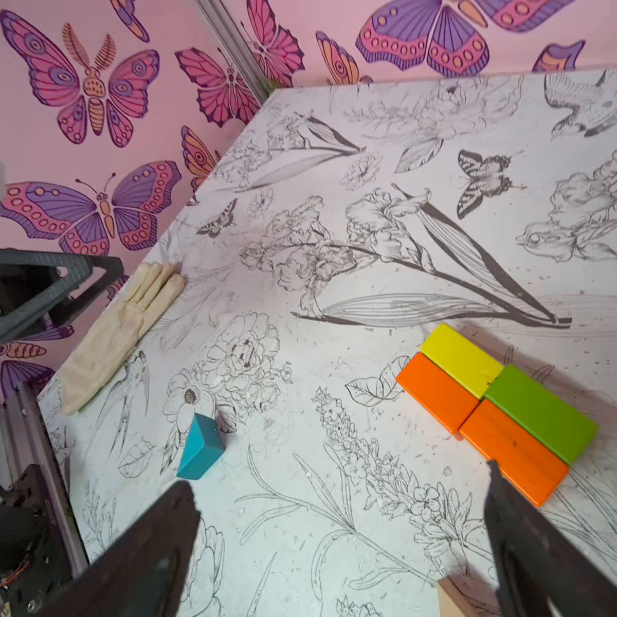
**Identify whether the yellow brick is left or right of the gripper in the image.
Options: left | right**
right

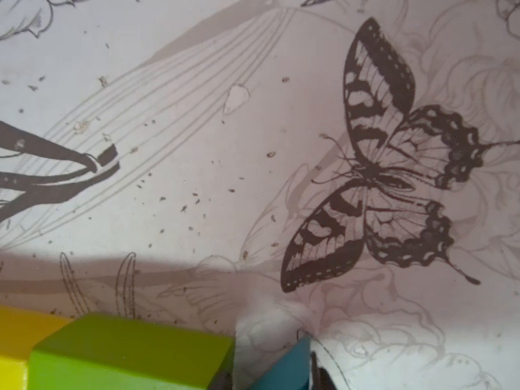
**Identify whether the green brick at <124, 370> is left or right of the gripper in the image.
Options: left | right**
left

